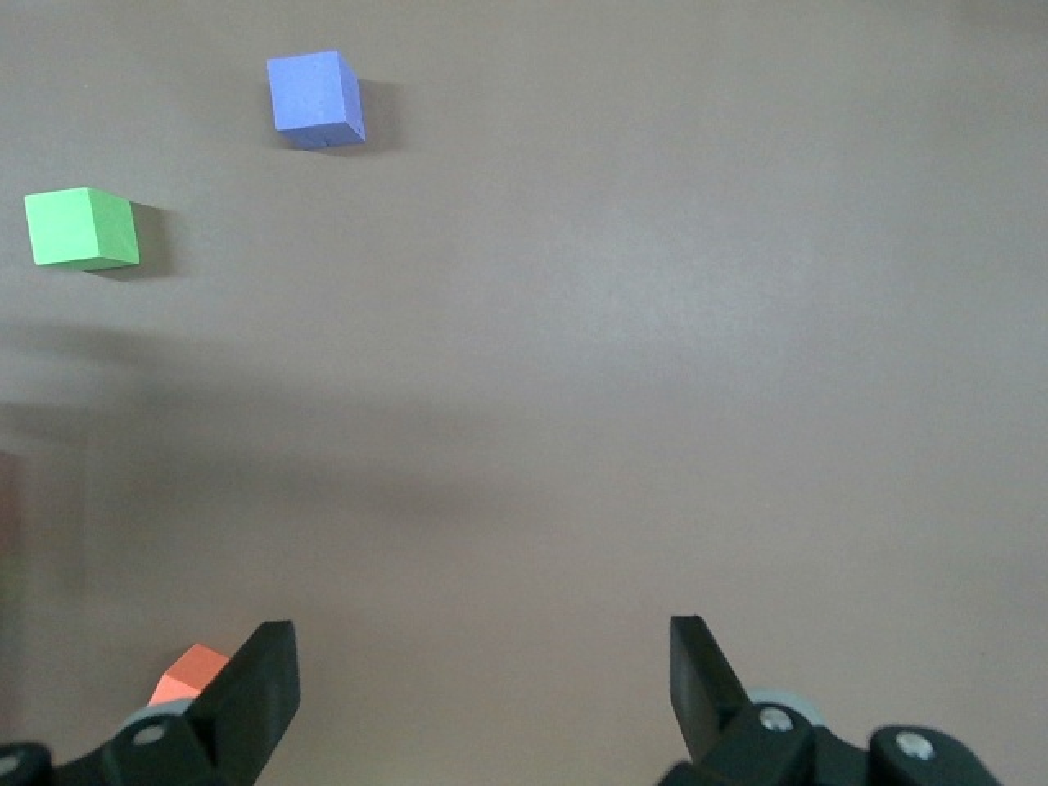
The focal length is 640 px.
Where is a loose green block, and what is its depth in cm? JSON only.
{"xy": [82, 228], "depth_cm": 54.3}
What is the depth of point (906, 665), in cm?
63.2
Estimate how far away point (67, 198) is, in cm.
54.1
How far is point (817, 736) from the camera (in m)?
0.102
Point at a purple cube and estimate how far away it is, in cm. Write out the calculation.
Position in the image: (313, 95)
Edges: (310, 54), (322, 148)
Size in pixels = √((322 - 310)² + (148 - 54)²) = 95 px
Real size ≈ 7.9 cm
Depth = focal length × real size / size in pixels = 640 × 7.9 / 95 = 53.2 cm
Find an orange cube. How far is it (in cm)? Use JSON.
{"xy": [192, 672], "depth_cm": 61.2}
